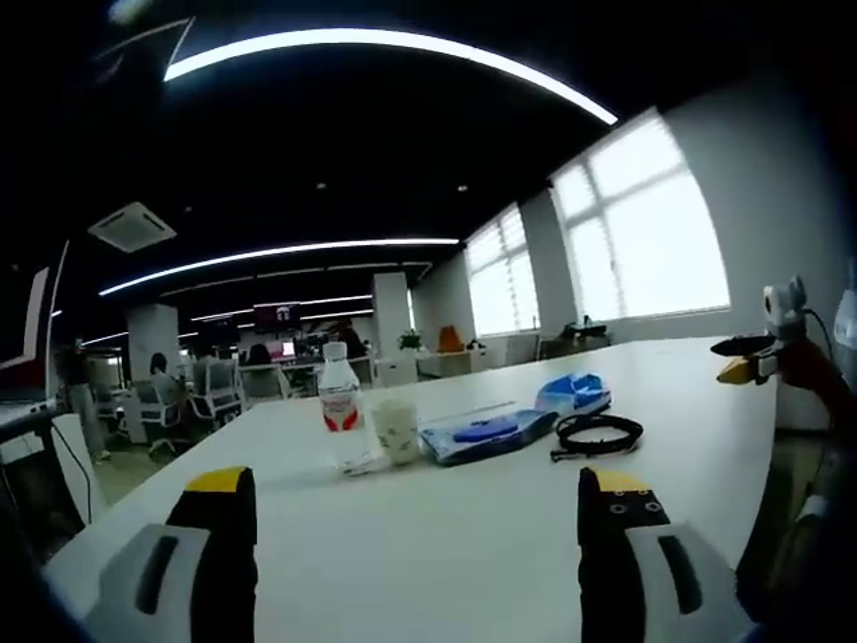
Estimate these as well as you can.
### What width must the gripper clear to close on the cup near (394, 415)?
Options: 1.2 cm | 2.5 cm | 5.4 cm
5.4 cm

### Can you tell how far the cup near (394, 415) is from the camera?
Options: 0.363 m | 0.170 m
0.363 m

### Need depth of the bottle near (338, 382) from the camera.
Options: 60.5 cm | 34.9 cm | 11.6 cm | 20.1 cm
34.9 cm

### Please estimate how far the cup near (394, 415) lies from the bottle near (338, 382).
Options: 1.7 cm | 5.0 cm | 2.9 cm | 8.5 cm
8.5 cm

